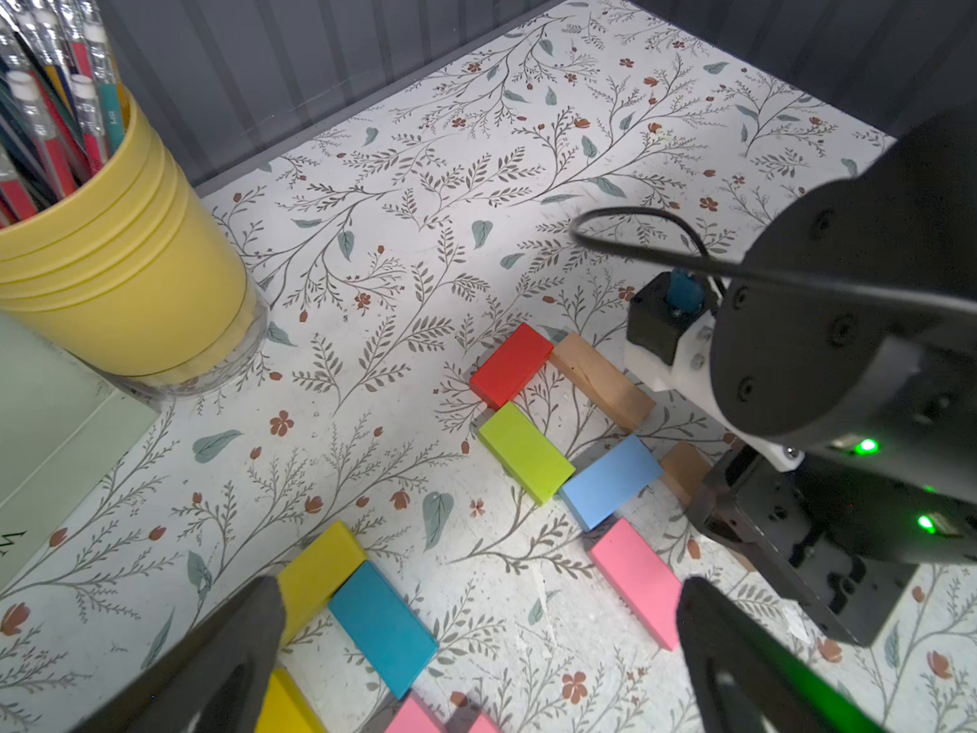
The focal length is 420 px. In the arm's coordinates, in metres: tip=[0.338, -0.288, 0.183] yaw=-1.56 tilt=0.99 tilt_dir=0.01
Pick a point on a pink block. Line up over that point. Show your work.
Pink block: pixel (624, 558)
Where the gripper would land: (478, 607)
Offset right in the picture ≈ 0.084 m
Offset up in the picture ≈ 0.023 m
Picture right, in the arm's axes = (cos(yaw), sin(yaw)) = (cos(-1.56), sin(-1.56)) = (0.011, -1.000)
Picture up, in the arm's axes = (-sin(yaw), cos(yaw)) = (1.000, 0.011)
Move = offset right * picture right + offset up * picture up = 0.084 * (0.011, -1.000) + 0.023 * (1.000, 0.011) = (0.024, -0.084) m
Goal = tip + move = (0.338, -0.288) + (0.024, -0.084) = (0.362, -0.372) m
Distance to move = sqrt(0.024^2 + (-0.084)^2) = 0.087 m
Lined up already (within 0.02 m)? 0.087 >= 0.02, so no
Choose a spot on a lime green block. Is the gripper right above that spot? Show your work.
Lime green block: pixel (525, 452)
Where the gripper would land: (478, 607)
Offset right in the picture ≈ 0.031 m
Offset up in the picture ≈ 0.081 m
Picture right, in the arm's axes = (cos(yaw), sin(yaw)) = (cos(-1.56), sin(-1.56)) = (0.011, -1.000)
Picture up, in the arm's axes = (-sin(yaw), cos(yaw)) = (1.000, 0.011)
Move = offset right * picture right + offset up * picture up = 0.031 * (0.011, -1.000) + 0.081 * (1.000, 0.011) = (0.081, -0.030) m
Goal = tip + move = (0.338, -0.288) + (0.081, -0.030) = (0.419, -0.318) m
Distance to move = sqrt(0.081^2 + (-0.030)^2) = 0.086 m
Lined up (within 0.02 m)? 0.086 >= 0.02, so no
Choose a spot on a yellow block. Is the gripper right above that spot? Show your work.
Yellow block: pixel (327, 564)
Where the gripper would land: (478, 607)
Offset right in the picture ≈ -0.088 m
Offset up in the picture ≈ 0.020 m
Picture right, in the arm's axes = (cos(yaw), sin(yaw)) = (cos(-1.56), sin(-1.56)) = (0.011, -1.000)
Picture up, in the arm's axes = (-sin(yaw), cos(yaw)) = (1.000, 0.011)
Move = offset right * picture right + offset up * picture up = -0.088 * (0.011, -1.000) + 0.020 * (1.000, 0.011) = (0.019, 0.088) m
Goal = tip + move = (0.338, -0.288) + (0.019, 0.088) = (0.357, -0.200) m
Distance to move = sqrt(0.019^2 + 0.088^2) = 0.090 m
Lined up (within 0.02 m)? 0.090 >= 0.02, so no
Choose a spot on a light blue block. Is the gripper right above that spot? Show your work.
Light blue block: pixel (612, 480)
Where the gripper would land: (478, 607)
Offset right in the picture ≈ 0.084 m
Offset up in the picture ≈ 0.064 m
Picture right, in the arm's axes = (cos(yaw), sin(yaw)) = (cos(-1.56), sin(-1.56)) = (0.011, -1.000)
Picture up, in the arm's axes = (-sin(yaw), cos(yaw)) = (1.000, 0.011)
Move = offset right * picture right + offset up * picture up = 0.084 * (0.011, -1.000) + 0.064 * (1.000, 0.011) = (0.065, -0.083) m
Goal = tip + move = (0.338, -0.288) + (0.065, -0.083) = (0.403, -0.371) m
Distance to move = sqrt(0.065^2 + (-0.083)^2) = 0.105 m
Lined up (within 0.02 m)? 0.105 >= 0.02, so no
